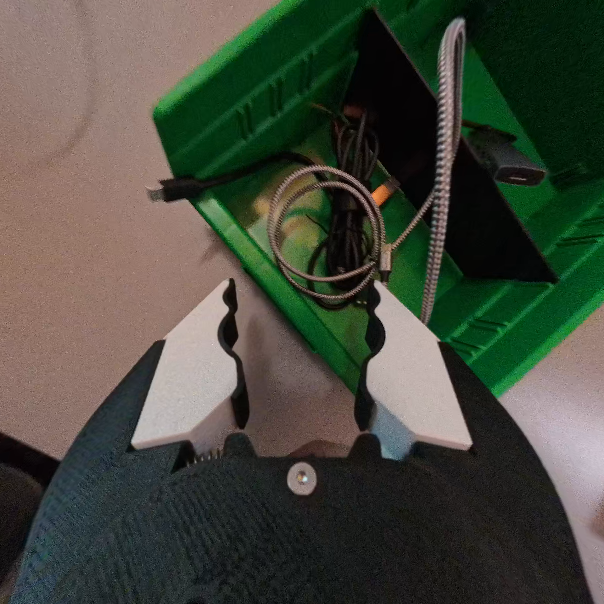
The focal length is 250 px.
**How far away from the viewer does the surface at column 402, row 203 sit? Reply in plain English.**
I'd say 8.9 inches.

**Compute the depth of the surface at column 0, row 76 in camera coordinates. Reply in plain English.**
I'd say 7.3 inches.

**depth from camera for the surface at column 444, row 591
Reply in plain English.**
1.5 inches from the camera.

**What's the distance from my viewpoint to the surface at column 175, row 287? Reply in plain English.**
It's roughly 8.3 inches from the lens.

**Which is farther from the spot the photo was taken from, the surface at column 599, row 447 or the surface at column 586, row 259? Reply in plain English.**
Farther: the surface at column 599, row 447

